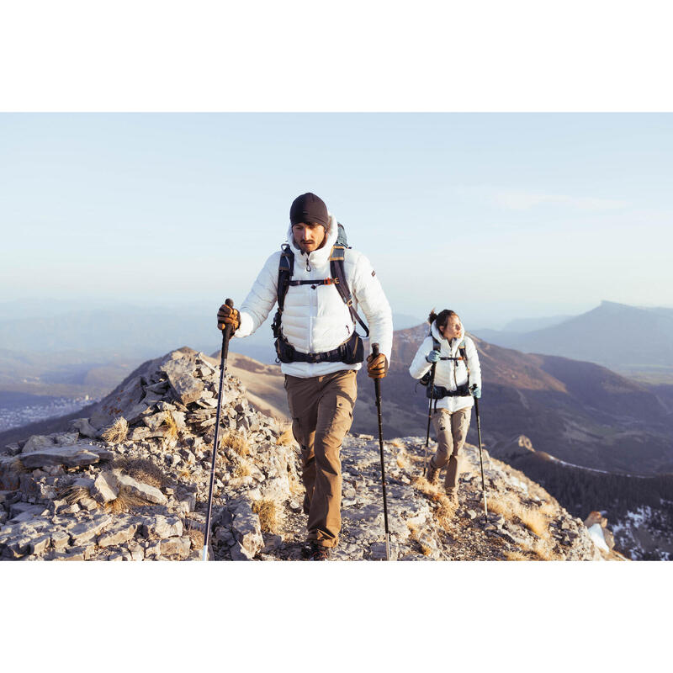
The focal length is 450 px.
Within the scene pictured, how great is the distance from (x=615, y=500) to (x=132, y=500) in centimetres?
8631

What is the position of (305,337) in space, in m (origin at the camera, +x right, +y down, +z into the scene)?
(-0.33, 0.01, 4.87)

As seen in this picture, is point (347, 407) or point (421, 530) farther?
point (421, 530)

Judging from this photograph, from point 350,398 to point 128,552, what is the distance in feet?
8.71

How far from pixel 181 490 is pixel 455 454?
496cm

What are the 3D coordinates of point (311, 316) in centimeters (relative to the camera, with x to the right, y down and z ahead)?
(-26, -21, 482)

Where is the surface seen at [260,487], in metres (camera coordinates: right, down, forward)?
(-1.11, 2.21, 6.62)

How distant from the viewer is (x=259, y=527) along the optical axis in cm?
523

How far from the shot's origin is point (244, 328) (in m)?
4.79

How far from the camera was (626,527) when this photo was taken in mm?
67000

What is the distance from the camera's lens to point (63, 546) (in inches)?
173

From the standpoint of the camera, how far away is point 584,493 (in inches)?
2936

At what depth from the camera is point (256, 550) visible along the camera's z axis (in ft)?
16.1

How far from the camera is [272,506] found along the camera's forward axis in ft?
19.4

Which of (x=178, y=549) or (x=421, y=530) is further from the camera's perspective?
(x=421, y=530)

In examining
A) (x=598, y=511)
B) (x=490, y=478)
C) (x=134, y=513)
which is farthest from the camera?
(x=598, y=511)

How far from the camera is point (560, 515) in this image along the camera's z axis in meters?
10.2

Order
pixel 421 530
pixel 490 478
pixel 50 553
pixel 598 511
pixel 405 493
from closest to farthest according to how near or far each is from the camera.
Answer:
pixel 50 553
pixel 421 530
pixel 405 493
pixel 490 478
pixel 598 511

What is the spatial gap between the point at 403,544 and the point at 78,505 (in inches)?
157

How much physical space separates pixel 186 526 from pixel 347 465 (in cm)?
512

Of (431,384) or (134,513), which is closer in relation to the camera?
(134,513)

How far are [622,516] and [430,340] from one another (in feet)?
261

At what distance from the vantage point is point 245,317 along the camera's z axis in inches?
192
